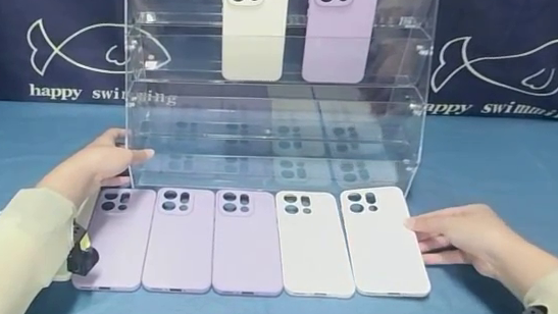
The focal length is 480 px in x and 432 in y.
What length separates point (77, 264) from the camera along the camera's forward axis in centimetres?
47.6

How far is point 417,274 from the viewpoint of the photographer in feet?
1.817

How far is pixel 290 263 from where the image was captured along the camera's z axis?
55.9 cm

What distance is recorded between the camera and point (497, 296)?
1.873ft

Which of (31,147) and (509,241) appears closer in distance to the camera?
(509,241)

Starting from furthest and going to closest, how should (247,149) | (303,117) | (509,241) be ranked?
1. (303,117)
2. (247,149)
3. (509,241)

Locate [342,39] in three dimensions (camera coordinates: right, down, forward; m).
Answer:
(0.074, -0.156, 0.579)

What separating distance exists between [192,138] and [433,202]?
0.335 metres

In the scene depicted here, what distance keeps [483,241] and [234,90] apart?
447mm

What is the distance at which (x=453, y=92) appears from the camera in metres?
0.800

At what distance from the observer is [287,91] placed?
2.693ft

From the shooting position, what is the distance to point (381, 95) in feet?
2.487

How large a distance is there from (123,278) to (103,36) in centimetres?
40.6

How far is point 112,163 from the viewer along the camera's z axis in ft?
1.691

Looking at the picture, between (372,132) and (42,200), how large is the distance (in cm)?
47.0

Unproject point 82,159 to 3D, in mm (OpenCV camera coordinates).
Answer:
(-211, 4, 493)

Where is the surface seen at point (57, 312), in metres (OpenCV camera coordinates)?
(-0.229, 0.180, 0.487)

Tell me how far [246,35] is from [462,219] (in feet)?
1.054

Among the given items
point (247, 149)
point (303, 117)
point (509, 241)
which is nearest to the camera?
point (509, 241)

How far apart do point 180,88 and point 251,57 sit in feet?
0.818

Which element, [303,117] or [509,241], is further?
[303,117]

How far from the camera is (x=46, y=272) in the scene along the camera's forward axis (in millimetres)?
413
